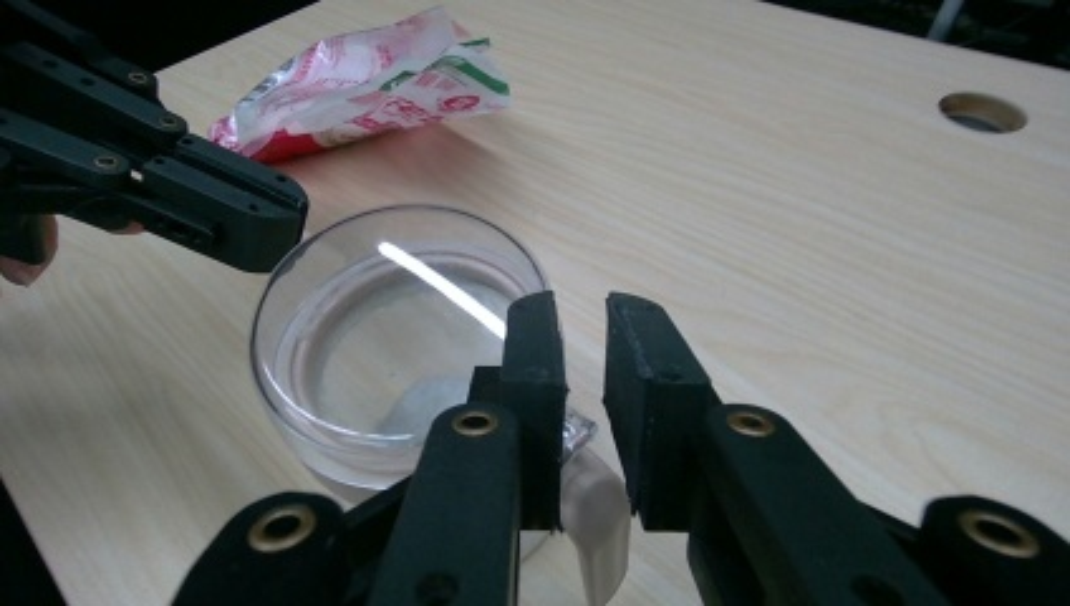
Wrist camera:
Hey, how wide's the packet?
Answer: 6.5 cm
